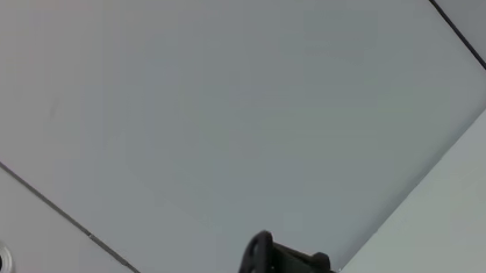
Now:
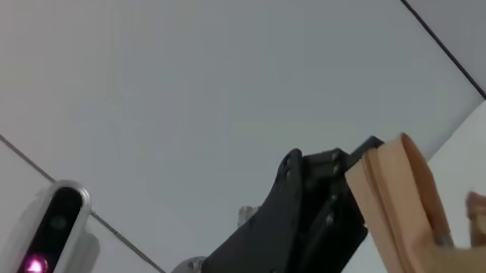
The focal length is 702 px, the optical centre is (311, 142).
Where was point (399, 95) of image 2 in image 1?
[410, 89]
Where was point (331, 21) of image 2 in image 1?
[337, 8]
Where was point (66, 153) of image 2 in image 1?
[44, 163]
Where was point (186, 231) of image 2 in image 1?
[179, 244]
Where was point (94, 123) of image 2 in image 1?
[74, 128]
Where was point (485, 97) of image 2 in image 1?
out of view
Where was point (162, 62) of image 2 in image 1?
[149, 58]
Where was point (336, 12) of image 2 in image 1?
out of view
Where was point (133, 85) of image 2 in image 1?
[116, 85]
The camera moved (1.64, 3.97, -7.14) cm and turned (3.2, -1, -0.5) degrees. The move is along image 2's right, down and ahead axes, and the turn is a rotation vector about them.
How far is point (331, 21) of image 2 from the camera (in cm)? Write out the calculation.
In image 1: (337, 8)
Lens distortion: small
Corrected for the turn = (337, 8) rotated by (-3.2, 1, 0.5) degrees = (350, 48)
Disparity in y = 48 − 21 = 27 px
Pixels from centre = 48 − 142 = -94 px
Depth = (focal length × move down − pixels from centre × move ahead) ÷ disparity = (702 × 3.97 − (-94) × (-7.14)) ÷ 27 = (2786.94 − 671.16) ÷ 27 = 2115.78 ÷ 27 = 78.4 cm
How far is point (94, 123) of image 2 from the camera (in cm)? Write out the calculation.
In image 1: (74, 128)
Lens distortion: small
Corrected for the turn = (74, 128) rotated by (-3.2, 1, 0.5) degrees = (87, 165)
Disparity in y = 165 − 123 = 42 px
Pixels from centre = 165 − 142 = 23 px
Depth = (focal length × move down − pixels from centre × move ahead) ÷ disparity = (702 × 3.97 − 23 × (-7.14)) ÷ 42 = (2786.94 − (-164.22)) ÷ 42 = 2951.16 ÷ 42 = 70.3 cm
